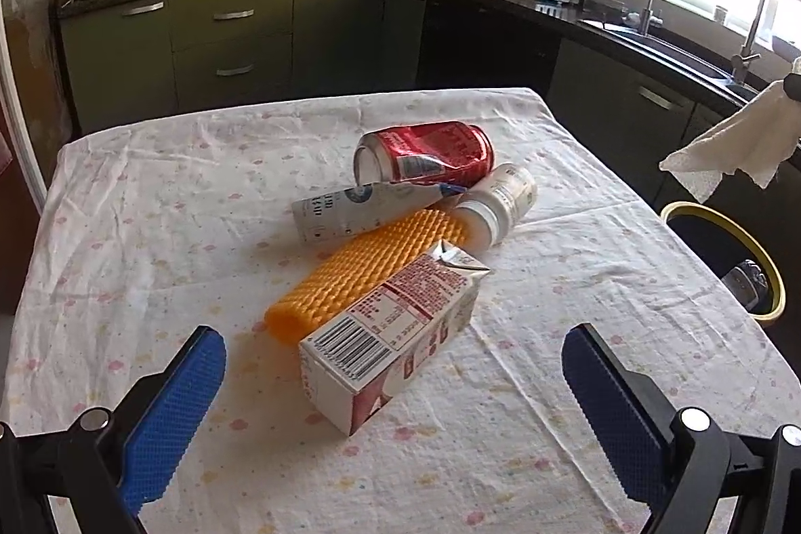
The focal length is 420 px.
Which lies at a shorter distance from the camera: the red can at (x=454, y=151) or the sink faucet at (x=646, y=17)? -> the red can
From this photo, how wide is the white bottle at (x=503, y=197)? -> 0.041 meters
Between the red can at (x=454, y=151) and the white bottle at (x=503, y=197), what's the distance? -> 0.063 meters
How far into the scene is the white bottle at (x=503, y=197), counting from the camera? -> 0.303 meters
